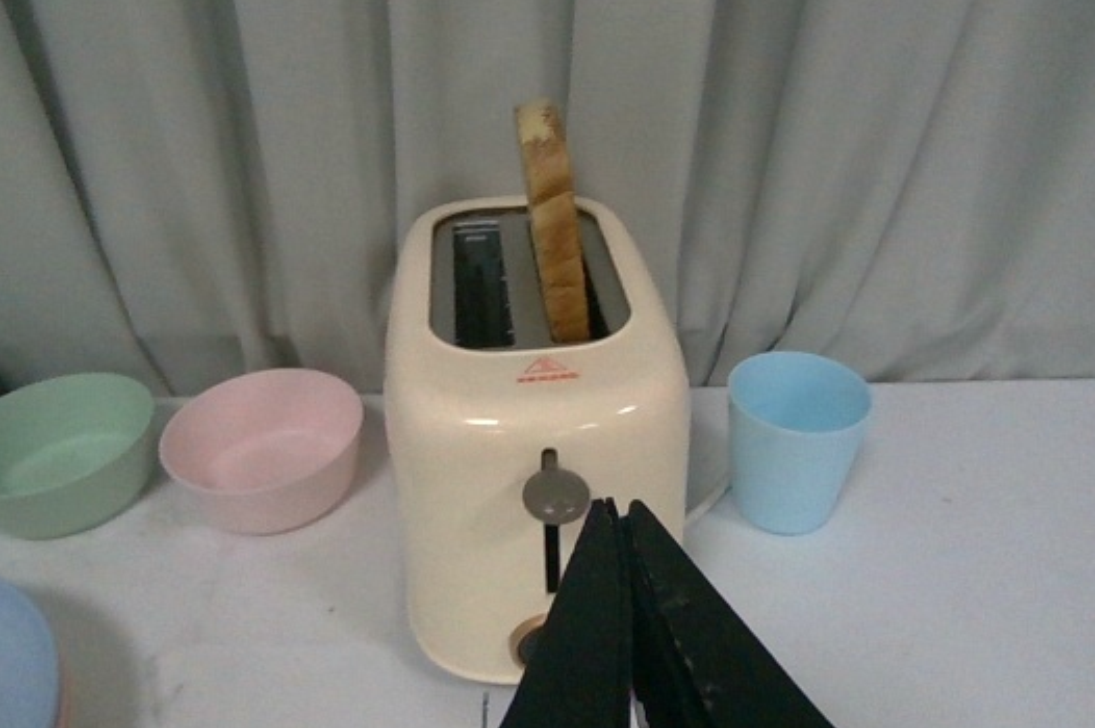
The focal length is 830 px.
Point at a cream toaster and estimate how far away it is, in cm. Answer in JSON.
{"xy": [513, 425], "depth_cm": 31.4}
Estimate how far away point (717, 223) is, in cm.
50.1
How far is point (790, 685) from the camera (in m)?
0.067
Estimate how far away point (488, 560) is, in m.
0.339
